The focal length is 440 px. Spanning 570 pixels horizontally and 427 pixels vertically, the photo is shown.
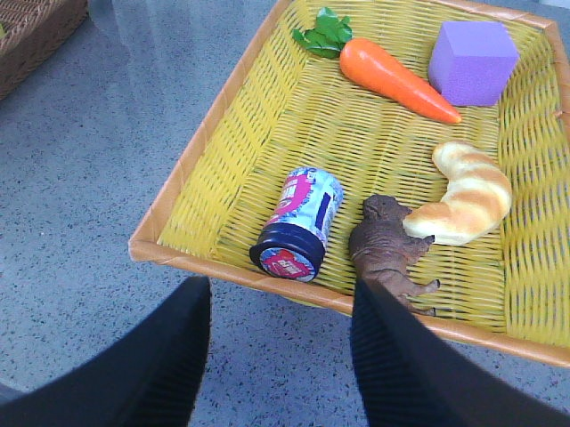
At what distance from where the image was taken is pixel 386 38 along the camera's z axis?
0.497 metres

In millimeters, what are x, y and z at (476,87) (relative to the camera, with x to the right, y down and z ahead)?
(193, -115, 438)

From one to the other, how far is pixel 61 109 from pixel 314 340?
33.9cm

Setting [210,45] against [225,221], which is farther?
[210,45]

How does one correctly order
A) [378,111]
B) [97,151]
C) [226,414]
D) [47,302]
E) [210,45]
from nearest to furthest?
[226,414]
[47,302]
[97,151]
[378,111]
[210,45]

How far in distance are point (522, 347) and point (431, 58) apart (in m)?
0.337

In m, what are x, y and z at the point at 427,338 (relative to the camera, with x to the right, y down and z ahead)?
(0.028, 0.026, 0.085)

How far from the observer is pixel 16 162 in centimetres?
40.1

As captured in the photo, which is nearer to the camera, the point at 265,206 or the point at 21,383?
the point at 21,383

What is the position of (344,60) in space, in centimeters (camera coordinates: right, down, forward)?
(6.5, -14.8, 45.8)

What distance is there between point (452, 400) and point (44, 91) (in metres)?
0.502

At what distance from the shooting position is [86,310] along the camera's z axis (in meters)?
0.314

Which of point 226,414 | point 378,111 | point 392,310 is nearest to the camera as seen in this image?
point 392,310

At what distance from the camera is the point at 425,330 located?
0.285ft

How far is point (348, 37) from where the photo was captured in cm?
46.4

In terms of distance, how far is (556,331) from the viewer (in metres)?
0.267

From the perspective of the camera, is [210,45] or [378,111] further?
[210,45]

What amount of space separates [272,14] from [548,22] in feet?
0.953

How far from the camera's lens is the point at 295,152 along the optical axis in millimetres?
407

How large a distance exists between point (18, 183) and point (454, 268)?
37.0 centimetres

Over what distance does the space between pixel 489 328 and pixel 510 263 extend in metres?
0.058

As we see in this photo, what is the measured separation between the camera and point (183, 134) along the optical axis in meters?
0.428

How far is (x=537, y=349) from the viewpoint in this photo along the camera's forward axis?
0.765ft
